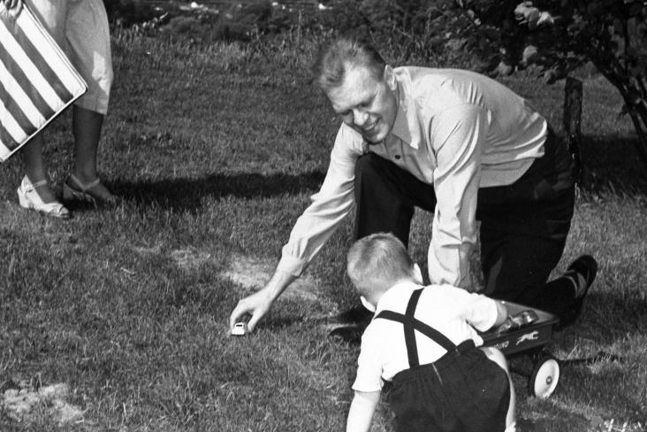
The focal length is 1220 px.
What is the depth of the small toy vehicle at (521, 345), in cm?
423.4
